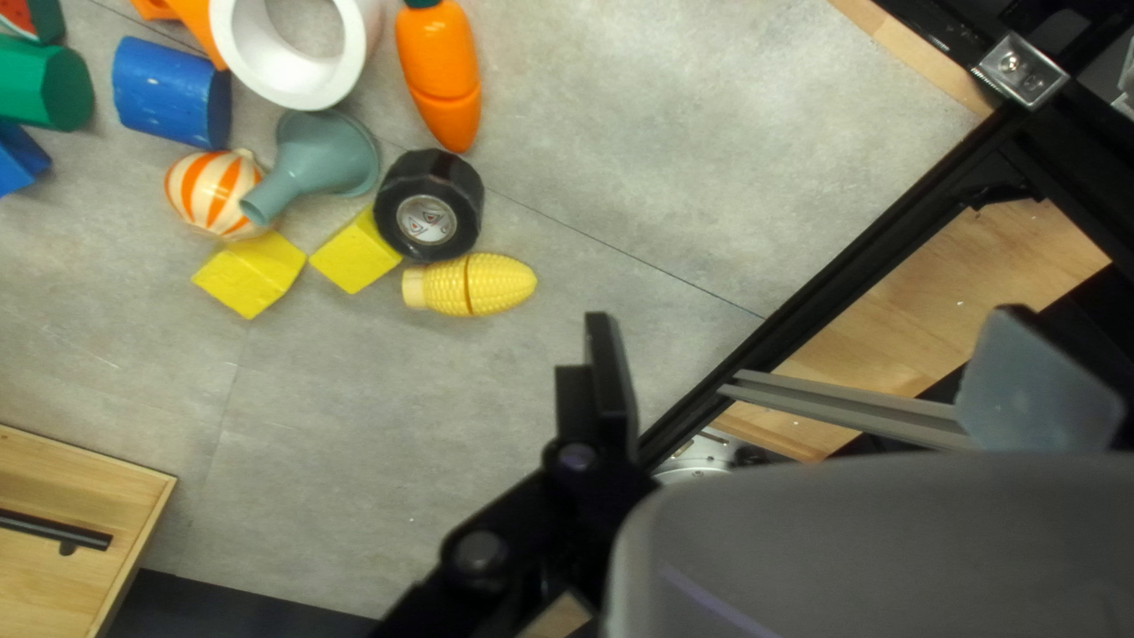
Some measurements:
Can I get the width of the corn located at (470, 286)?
~36mm

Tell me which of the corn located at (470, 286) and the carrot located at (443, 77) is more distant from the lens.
the corn

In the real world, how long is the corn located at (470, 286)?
~79mm

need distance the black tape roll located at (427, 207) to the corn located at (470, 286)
~54mm

